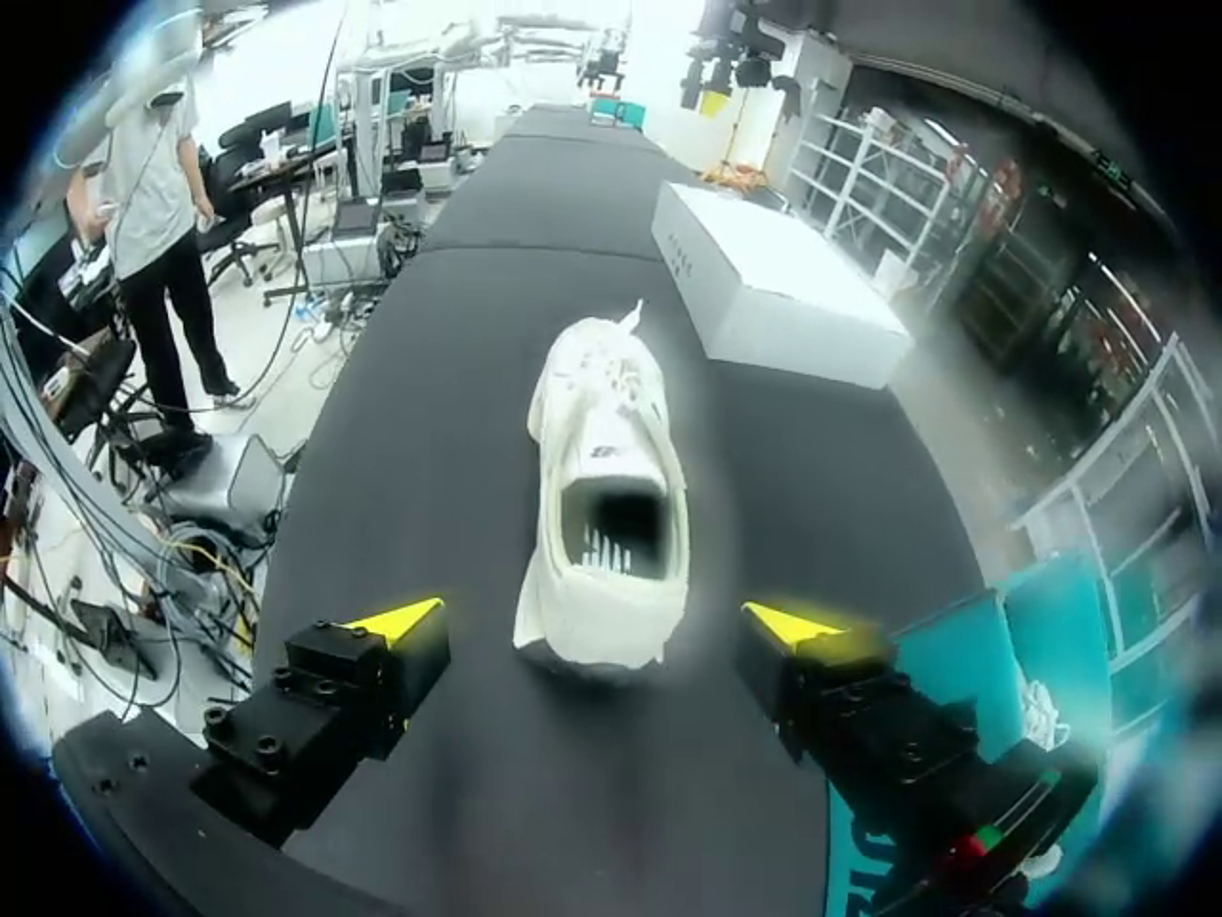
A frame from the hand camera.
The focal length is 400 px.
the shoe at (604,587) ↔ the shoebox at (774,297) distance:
13.4 inches
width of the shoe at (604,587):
2.9 inches
